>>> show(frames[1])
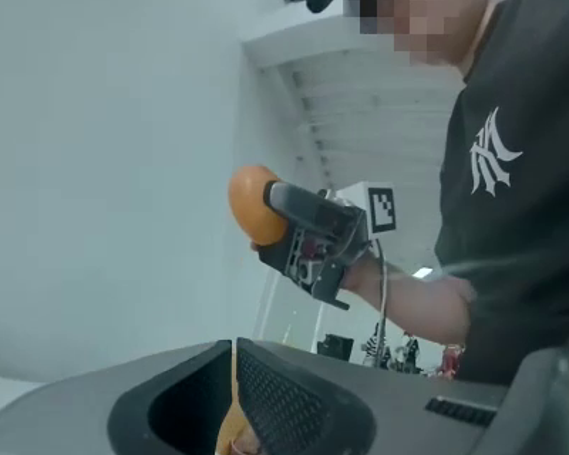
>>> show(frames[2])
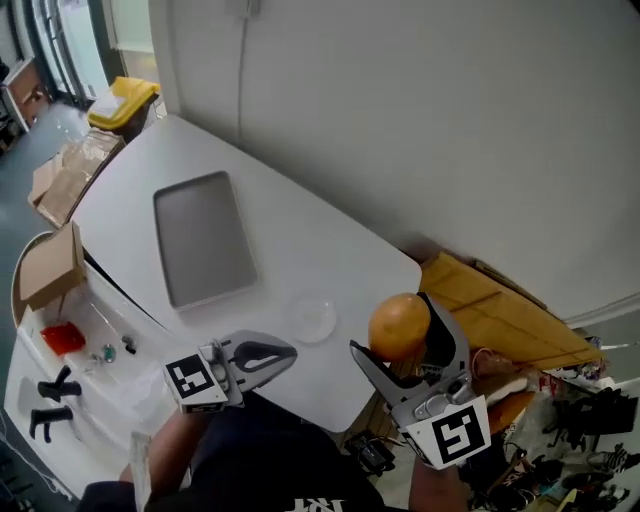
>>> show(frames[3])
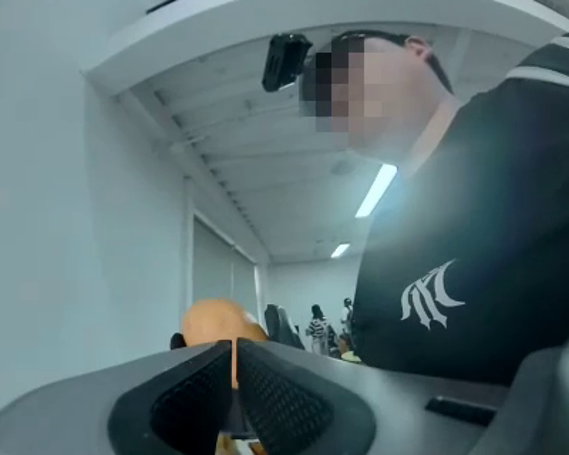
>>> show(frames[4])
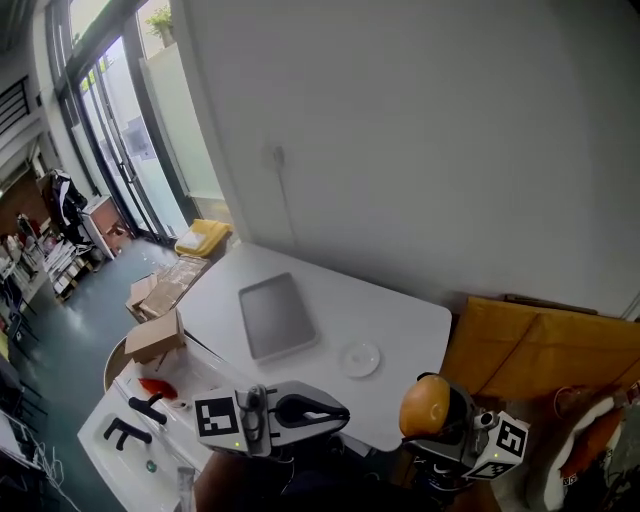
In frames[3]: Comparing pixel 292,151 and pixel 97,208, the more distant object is pixel 292,151.
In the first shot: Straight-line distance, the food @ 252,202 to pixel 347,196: 11.8cm.
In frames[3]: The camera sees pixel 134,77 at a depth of 75.7cm.
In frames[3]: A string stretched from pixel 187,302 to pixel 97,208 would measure 99.1cm.
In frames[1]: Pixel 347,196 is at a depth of 26.8cm.
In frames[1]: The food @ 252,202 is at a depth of 22.9cm.
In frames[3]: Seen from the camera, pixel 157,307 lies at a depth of 114.9cm.
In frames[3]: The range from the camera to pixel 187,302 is 147.3cm.
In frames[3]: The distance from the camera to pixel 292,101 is 146.9cm.
